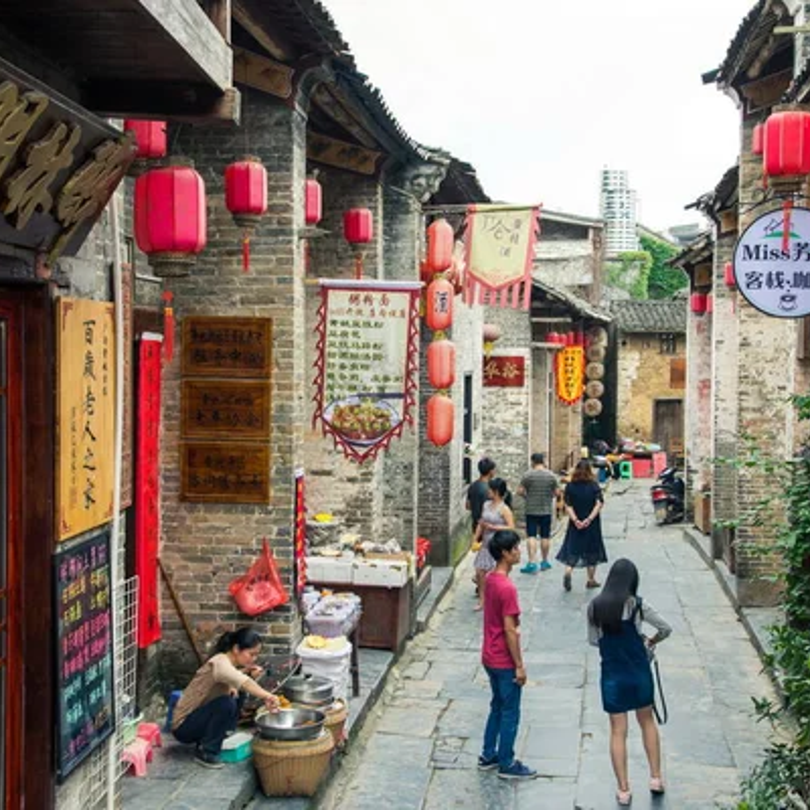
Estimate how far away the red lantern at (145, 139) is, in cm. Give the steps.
Edges: (124, 130), (167, 130)
Actual span: about 26.4 cm
Span in the image = 167 - 124 = 43 px
Focal length: about 1160 px
Depth = focal length * actual span / span in the image = 1160 * 26.4 / 43 = 712.2 cm
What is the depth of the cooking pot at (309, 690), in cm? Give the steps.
Edges: (278, 687), (334, 693)
Actual span: about 40.1 cm
Span in the image = sqrt((334 - 278)^2 + (693 - 687)^2) = 56 px
Depth = focal length * actual span / span in the image = 1160 * 40.1 / 56 = 830.6 cm
